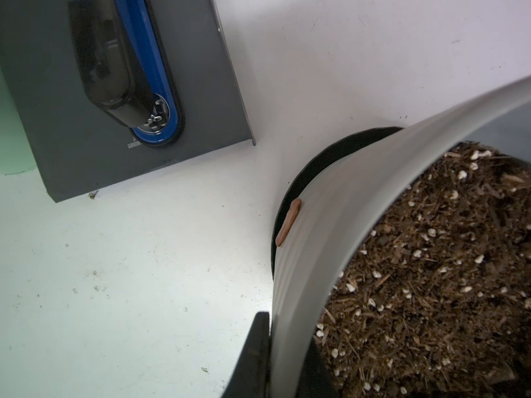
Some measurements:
Q1. gripper has to go left to reach the soil?
A1. no

Q2. How far forward until the jaws are level with the soil, in millimetres?
A2. about 49 millimetres

